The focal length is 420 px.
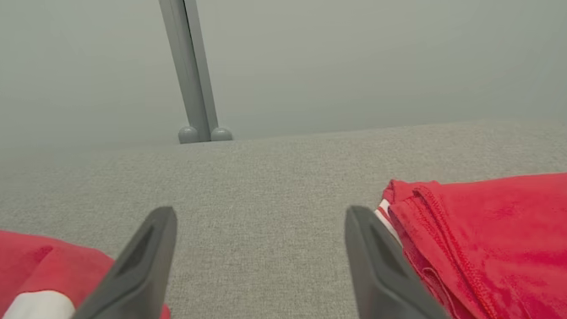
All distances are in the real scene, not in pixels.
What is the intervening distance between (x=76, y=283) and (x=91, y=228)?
15.8 cm

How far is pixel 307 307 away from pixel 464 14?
1.927 feet

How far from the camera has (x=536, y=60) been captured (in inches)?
28.06

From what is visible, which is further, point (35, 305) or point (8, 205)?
point (8, 205)

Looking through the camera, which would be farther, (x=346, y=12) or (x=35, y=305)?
(x=346, y=12)

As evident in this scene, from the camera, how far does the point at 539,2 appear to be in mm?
665

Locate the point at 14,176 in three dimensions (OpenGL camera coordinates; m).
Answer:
(-0.303, -0.019, -0.444)

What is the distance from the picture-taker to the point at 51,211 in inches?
14.39

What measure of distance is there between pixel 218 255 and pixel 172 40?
1.709 feet

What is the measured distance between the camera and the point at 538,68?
0.720m

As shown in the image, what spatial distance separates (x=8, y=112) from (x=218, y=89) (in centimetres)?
42.4

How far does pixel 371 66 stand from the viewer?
721 mm

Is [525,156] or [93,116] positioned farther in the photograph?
[93,116]

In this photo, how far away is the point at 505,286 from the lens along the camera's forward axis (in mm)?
224

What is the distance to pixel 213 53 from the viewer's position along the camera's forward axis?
71.3cm

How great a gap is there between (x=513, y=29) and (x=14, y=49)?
2.757 feet

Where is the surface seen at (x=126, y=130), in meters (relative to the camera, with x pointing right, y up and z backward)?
(-0.313, 0.057, -0.806)

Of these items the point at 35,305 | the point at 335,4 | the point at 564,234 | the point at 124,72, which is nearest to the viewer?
the point at 35,305

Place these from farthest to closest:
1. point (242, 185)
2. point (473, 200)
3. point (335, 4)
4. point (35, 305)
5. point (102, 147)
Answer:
point (102, 147) → point (335, 4) → point (242, 185) → point (473, 200) → point (35, 305)

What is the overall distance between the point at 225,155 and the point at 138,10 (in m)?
0.392

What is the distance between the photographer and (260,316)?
0.251 m

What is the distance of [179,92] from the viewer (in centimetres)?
76.5

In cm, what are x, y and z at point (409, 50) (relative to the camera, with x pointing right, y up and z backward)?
(20.2, 17.7, -70.6)
